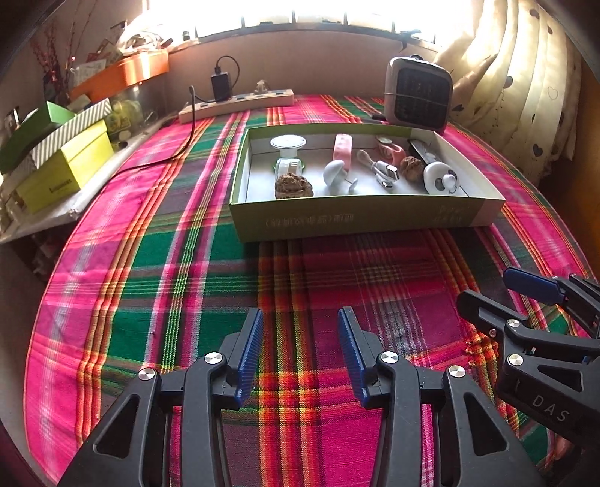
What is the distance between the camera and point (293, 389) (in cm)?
10.3

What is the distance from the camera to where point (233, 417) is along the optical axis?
0.092 metres

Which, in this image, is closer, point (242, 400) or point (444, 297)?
point (242, 400)

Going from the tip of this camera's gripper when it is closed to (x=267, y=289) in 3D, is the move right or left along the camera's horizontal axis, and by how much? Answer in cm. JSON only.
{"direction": "left", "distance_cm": 2.0}

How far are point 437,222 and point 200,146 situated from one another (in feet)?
1.028

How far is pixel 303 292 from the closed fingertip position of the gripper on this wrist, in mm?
15

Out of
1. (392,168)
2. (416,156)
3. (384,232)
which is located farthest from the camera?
(416,156)

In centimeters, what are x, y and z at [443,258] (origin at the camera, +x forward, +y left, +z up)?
(15.2, -10.9, -0.3)

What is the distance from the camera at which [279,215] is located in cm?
14.4

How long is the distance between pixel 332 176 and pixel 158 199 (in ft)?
0.597

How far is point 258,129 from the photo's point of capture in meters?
0.226

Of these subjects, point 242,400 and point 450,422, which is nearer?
point 450,422

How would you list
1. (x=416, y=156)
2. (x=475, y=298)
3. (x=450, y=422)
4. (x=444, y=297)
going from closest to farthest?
1. (x=450, y=422)
2. (x=475, y=298)
3. (x=444, y=297)
4. (x=416, y=156)

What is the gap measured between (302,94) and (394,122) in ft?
1.134

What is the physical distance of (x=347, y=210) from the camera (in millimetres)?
146

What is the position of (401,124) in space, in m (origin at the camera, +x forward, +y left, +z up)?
(0.312, -0.168, 0.216)

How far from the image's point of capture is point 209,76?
0.467m

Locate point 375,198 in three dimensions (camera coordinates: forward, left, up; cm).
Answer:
(13.9, -4.8, 3.6)

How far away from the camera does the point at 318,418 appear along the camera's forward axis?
9.2 centimetres

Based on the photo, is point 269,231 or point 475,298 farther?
point 269,231

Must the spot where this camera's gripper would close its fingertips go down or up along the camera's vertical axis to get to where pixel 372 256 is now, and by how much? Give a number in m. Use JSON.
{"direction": "up", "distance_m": 0.034}

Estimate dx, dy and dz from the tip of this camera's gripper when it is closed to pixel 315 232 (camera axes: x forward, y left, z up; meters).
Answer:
(0.028, -0.011, 0.050)

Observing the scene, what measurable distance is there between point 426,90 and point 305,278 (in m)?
0.357

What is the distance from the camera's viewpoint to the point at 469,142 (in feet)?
1.091

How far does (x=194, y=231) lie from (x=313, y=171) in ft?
0.416

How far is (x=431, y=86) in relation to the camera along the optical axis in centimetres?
24.9

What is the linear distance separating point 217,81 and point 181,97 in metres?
0.240
